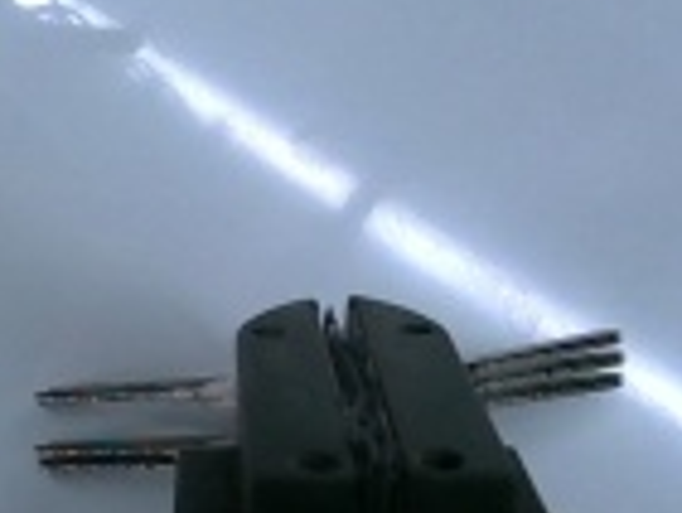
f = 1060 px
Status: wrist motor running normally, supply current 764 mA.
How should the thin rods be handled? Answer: Grip them gently near the middle so they don't bend or slip.
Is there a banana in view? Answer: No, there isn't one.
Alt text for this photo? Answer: A dark gripper and several thin rods against a pale, shiny surface with a bright diagonal streak.
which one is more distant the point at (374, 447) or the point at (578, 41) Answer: the point at (578, 41)
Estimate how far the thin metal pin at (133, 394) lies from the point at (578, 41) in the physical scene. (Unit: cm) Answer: 8.2 cm
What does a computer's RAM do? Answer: It temporarily holds the data and programs the computer is currently using.
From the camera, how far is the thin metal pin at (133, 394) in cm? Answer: 15.1 cm
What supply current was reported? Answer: The reported supply current was 764 mA.
